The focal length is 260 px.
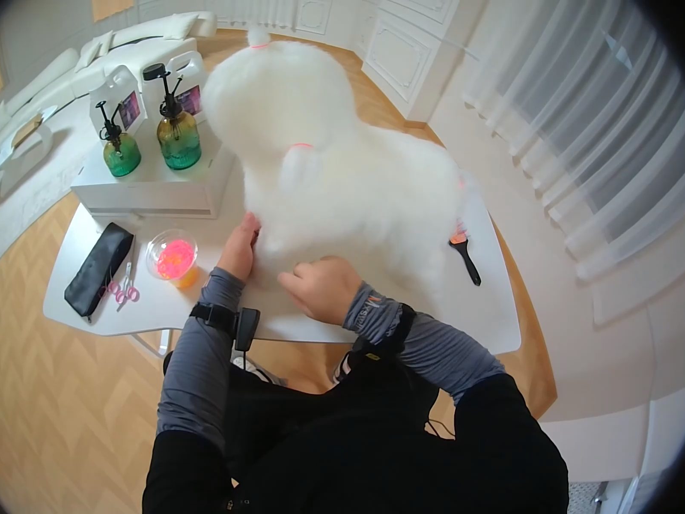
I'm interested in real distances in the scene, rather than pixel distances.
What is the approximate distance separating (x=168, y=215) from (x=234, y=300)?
0.901 feet

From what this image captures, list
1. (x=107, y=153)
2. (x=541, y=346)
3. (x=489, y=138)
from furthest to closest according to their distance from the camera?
(x=489, y=138) > (x=541, y=346) > (x=107, y=153)

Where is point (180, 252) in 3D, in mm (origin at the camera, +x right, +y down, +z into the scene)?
(-275, -9, 390)

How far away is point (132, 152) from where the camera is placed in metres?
0.359

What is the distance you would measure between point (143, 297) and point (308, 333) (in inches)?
12.84

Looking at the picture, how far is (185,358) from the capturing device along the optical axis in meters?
0.300

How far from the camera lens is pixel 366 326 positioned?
35.7 cm

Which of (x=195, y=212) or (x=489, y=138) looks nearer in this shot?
(x=195, y=212)

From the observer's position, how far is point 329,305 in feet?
1.161

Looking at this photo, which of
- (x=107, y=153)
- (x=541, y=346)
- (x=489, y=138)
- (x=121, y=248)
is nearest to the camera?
(x=107, y=153)

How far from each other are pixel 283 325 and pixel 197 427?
0.771 ft

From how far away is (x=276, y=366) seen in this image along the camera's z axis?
1.082 m

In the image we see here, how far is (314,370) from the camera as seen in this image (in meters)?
1.101

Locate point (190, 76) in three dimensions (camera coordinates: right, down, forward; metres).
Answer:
(-0.294, -0.364, 0.366)

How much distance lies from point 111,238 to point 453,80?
2.399 m

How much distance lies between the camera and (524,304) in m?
1.501

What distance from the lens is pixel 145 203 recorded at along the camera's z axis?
42.0cm

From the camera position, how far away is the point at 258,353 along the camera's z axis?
1103mm

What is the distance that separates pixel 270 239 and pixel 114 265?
365mm

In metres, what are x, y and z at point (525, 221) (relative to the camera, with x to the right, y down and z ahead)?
(1.274, -0.248, 1.493)

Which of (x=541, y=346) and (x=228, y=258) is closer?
(x=228, y=258)

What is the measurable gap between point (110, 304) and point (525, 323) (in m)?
2.096
